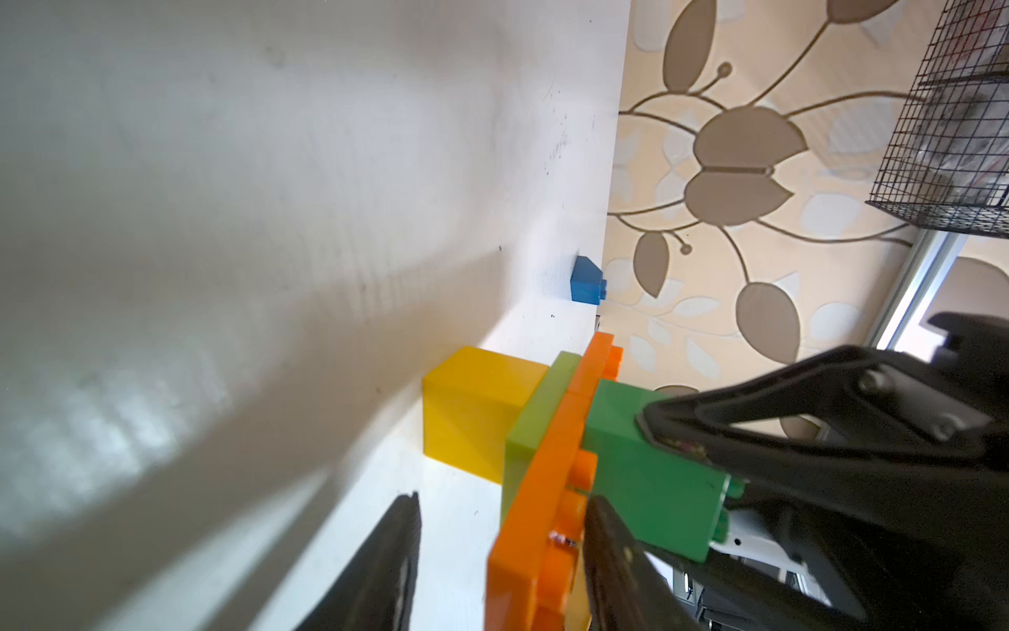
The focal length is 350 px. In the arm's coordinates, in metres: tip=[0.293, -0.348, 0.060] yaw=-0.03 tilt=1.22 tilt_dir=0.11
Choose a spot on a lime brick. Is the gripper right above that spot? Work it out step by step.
Lime brick: at (532, 431)
Where the gripper would land: (379, 473)
Offset right in the image ~ 0.014 m
Offset up in the image ~ 0.015 m
Image right, in the arm's axes = (cos(yaw), sin(yaw)) = (cos(-0.03), sin(-0.03)) = (1.000, -0.030)
Image up, in the arm's axes = (-sin(yaw), cos(yaw)) = (0.030, 1.000)
Move = offset right * image right + offset up * image up = 0.014 * (1.000, -0.030) + 0.015 * (0.030, 1.000) = (0.014, 0.015) m
Target = tip + move = (0.293, -0.348) + (0.014, 0.015) = (0.307, -0.333) m
Distance to move = sqrt(0.014**2 + 0.015**2) = 0.021 m
Lined up (within 0.02 m)? 0.021 >= 0.02, so no
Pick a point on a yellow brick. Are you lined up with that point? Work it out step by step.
Yellow brick: at (469, 409)
Where the gripper would land: (379, 473)
Offset right in the image ~ 0.025 m
Offset up in the image ~ 0.010 m
Image right, in the arm's axes = (cos(yaw), sin(yaw)) = (cos(-0.03), sin(-0.03)) = (1.000, -0.030)
Image up, in the arm's axes = (-sin(yaw), cos(yaw)) = (0.030, 1.000)
Move = offset right * image right + offset up * image up = 0.025 * (1.000, -0.030) + 0.010 * (0.030, 1.000) = (0.025, 0.009) m
Target = tip + move = (0.293, -0.348) + (0.025, 0.009) = (0.318, -0.339) m
Distance to move = sqrt(0.025**2 + 0.009**2) = 0.027 m
Lined up (within 0.02 m)? 0.027 >= 0.02, so no
